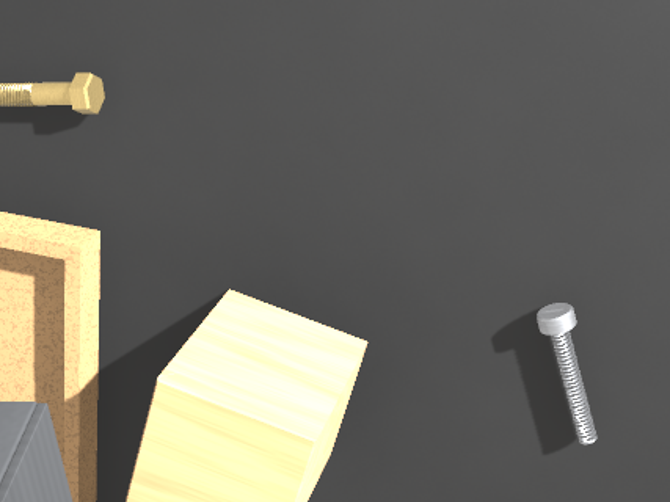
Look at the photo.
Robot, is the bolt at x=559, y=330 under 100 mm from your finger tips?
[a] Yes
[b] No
[b] No
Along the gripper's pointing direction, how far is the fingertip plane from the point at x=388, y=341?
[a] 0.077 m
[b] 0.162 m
[b] 0.162 m
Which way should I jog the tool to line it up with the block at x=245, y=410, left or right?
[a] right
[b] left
[b] left
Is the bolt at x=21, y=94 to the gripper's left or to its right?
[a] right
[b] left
[b] left
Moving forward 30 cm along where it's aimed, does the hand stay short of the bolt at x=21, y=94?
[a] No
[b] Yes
[a] No
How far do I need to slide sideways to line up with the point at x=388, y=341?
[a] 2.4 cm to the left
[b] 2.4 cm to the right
[a] 2.4 cm to the left
